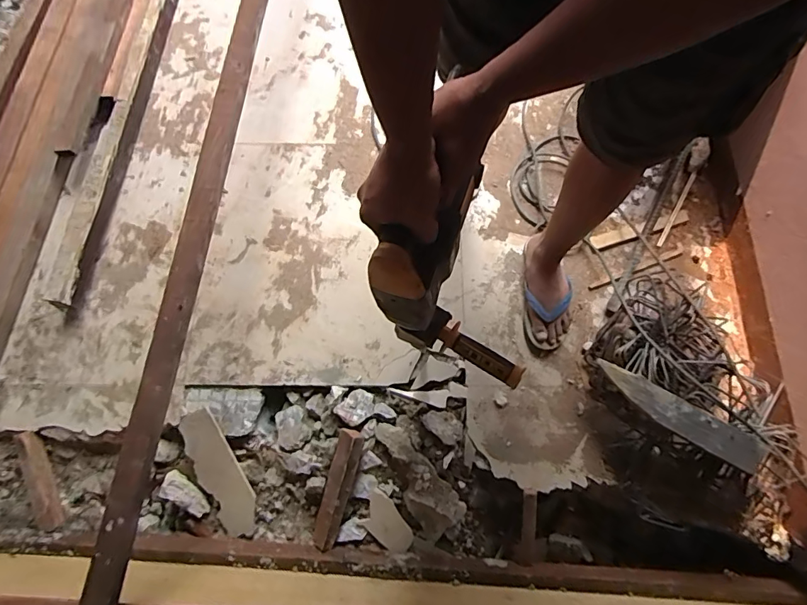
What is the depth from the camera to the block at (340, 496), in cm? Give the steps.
Opposite edges: (354, 430), (321, 551)
True span parallel to the image plane ~ 24.9 cm
Span in pixels = sqrt((354 - 321)**2 + (551 - 430)**2) = 125 px
Focal length ~ 450 px
Distance from the camera = focal length * true span / span in pixels = 450 * 24.9 / 125 = 89.6 cm
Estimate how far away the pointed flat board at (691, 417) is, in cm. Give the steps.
Opposite edges: (594, 361), (767, 455)
True span parallel to the image plane ~ 35.6 cm
Span in pixels = sqrt((767 - 594)**2 + (455 - 361)**2) = 197 px
Distance from the camera = focal length * true span / span in pixels = 450 * 35.6 / 197 = 81.3 cm
